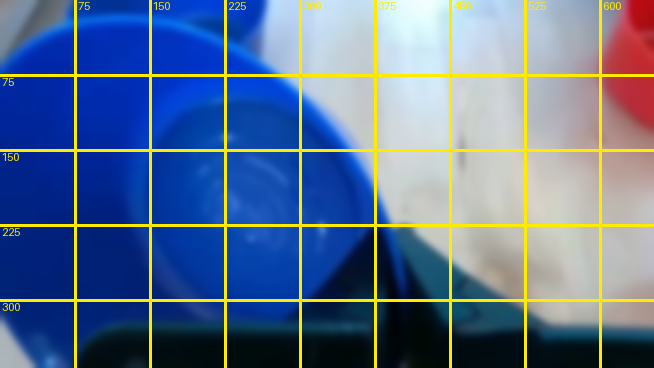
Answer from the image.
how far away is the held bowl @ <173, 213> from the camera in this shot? Roughly 14 cm.
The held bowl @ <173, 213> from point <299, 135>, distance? Roughly 6 cm.
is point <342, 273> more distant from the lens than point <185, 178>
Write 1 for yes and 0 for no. 0
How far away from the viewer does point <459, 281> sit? Roughly 7 cm.
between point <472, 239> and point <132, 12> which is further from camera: Point <132, 12>.
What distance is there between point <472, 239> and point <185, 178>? Roughly 16 cm.
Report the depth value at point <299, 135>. Roughly 12 cm.
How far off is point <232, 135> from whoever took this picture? Roughly 13 cm.
